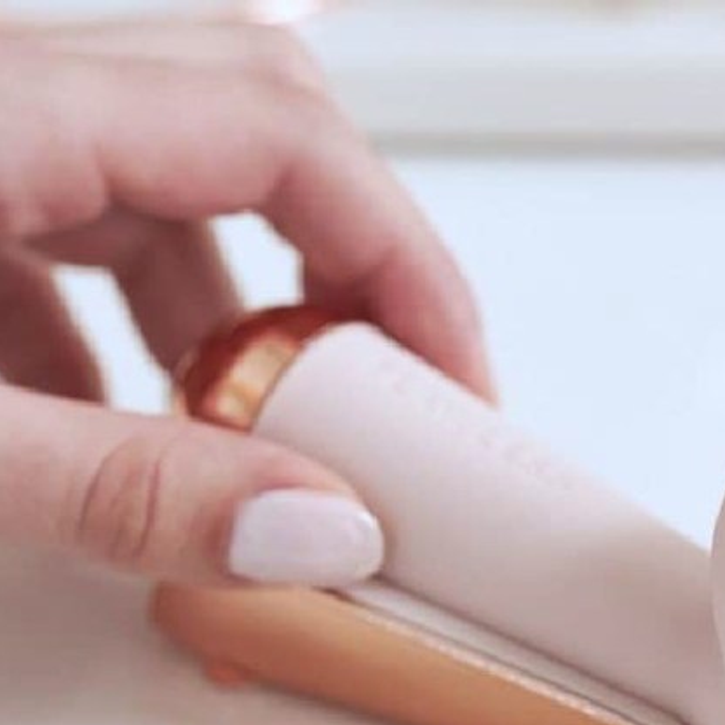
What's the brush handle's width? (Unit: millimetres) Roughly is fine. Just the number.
24

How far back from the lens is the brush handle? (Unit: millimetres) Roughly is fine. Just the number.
403

